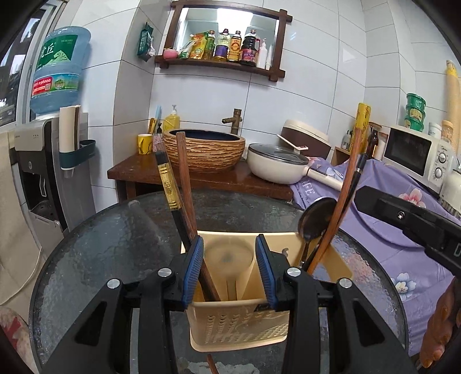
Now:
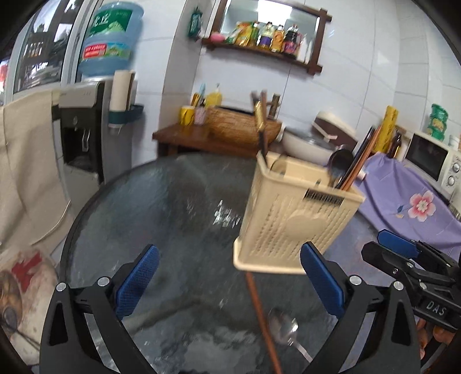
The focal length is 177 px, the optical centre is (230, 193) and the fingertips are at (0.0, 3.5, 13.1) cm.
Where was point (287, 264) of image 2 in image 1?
[256, 341]
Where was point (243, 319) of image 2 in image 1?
out of view
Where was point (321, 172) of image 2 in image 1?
[288, 235]
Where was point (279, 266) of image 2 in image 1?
[247, 343]
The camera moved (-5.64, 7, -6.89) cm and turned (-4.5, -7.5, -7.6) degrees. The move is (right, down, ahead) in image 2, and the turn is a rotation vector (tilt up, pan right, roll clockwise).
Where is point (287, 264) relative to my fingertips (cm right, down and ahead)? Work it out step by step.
Match in image 1: (256, 341)
Lens distortion: too large to triangulate
Depth by eye ≈ 24.2 cm
Right of the camera ≈ 8.7 cm
Down from the camera ≈ 10.7 cm
From the fingertips = (right, down, depth) - fingertips = (8.7, 10.7, 24.2) - (0.0, 3.5, 13.1) = (8.7, 7.2, 11.1) cm
Between the fingers? no
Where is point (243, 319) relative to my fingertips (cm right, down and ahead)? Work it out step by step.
Match in image 1: out of view, so can't triangulate
Depth by eye ≈ 17.8 cm
Right of the camera ≈ 1.6 cm
Down from the camera ≈ 15.6 cm
From the fingertips = (right, down, depth) - fingertips = (1.6, 15.6, 17.8) - (0.0, 3.5, 13.1) = (1.6, 12.1, 4.7) cm
Between the fingers? no
